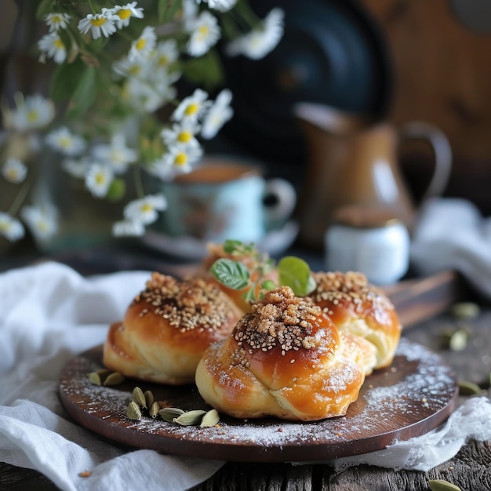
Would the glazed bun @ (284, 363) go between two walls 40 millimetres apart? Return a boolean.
False

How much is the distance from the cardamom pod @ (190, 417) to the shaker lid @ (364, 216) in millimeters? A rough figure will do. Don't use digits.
Three hundred twenty-one millimetres

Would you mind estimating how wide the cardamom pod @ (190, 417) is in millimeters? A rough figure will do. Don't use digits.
Eight millimetres

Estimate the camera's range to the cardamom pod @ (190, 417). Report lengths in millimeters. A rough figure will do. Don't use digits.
Five hundred eighty-four millimetres

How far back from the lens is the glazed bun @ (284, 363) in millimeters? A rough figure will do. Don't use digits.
Five hundred seventy-seven millimetres

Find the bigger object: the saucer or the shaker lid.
The saucer

